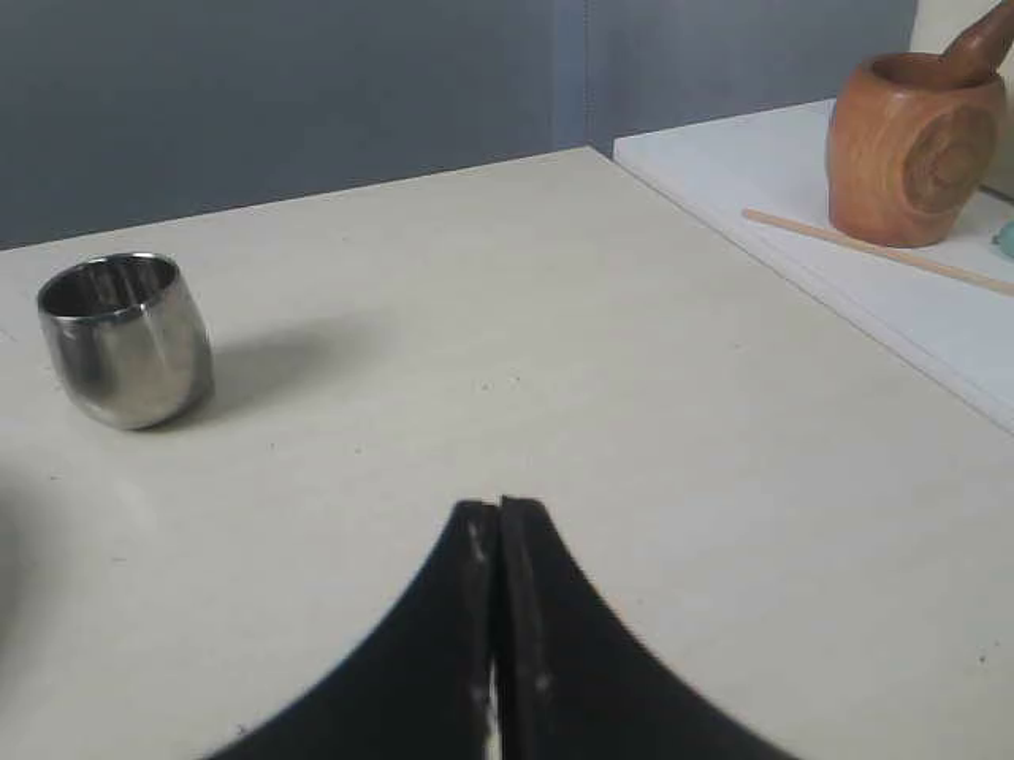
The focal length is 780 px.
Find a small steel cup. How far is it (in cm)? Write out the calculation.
Position in the image: (127, 341)
Edges: (99, 256), (155, 426)
Span in pixels = √((155 - 99)² + (426 - 256)²) = 179 px
True span ≈ 9.5 cm
Depth = focal length · true span / span in pixels = 780 · 9.5 / 179 = 41.4 cm
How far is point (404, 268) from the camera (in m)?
0.555
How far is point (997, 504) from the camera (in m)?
0.353
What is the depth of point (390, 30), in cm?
72.1
